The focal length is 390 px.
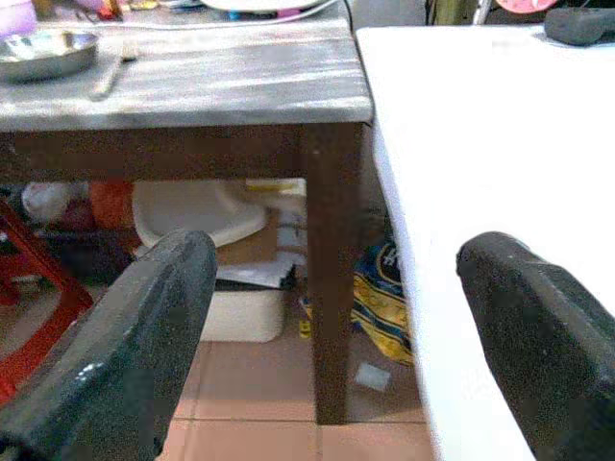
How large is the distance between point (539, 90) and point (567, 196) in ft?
0.566

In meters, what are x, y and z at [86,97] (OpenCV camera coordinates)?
(-0.222, -0.127, 0.391)

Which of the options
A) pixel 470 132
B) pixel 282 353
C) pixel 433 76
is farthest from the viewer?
pixel 282 353

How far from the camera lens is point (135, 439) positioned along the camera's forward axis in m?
0.062

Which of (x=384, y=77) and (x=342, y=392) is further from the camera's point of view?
(x=342, y=392)

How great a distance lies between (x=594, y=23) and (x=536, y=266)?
543 millimetres

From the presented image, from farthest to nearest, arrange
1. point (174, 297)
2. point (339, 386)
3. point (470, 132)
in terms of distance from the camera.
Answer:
point (339, 386), point (470, 132), point (174, 297)

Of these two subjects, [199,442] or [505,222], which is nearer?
[505,222]

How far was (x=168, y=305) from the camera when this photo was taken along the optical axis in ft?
0.236

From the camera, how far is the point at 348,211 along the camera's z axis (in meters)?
0.441

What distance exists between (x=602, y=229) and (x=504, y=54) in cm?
31.4

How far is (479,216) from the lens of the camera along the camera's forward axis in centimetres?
20.9

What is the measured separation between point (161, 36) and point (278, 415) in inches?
29.75

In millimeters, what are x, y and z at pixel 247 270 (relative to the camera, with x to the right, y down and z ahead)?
(-125, 98, 817)

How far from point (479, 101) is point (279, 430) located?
751mm

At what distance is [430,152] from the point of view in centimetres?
26.6

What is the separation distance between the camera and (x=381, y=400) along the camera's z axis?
2.753 ft

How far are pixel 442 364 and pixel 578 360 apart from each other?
0.293ft

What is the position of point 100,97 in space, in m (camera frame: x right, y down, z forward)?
(-0.205, -0.125, 0.385)

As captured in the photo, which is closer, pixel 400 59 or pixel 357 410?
pixel 400 59

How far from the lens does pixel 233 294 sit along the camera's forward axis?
33.06 inches

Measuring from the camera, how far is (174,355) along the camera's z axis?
7.4 centimetres

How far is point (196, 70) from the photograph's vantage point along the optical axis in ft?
1.449
